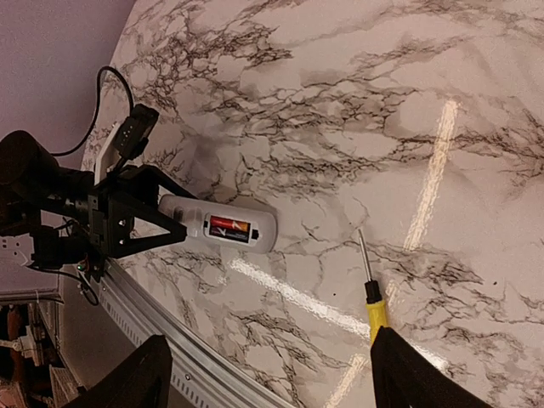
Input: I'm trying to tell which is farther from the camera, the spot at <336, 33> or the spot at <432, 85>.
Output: The spot at <336, 33>.
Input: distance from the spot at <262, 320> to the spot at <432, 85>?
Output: 30.3 cm.
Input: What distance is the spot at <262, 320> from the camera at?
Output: 31.5 cm.
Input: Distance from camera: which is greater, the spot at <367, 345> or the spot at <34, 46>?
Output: The spot at <34, 46>.
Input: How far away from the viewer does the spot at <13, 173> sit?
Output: 20.1 cm.
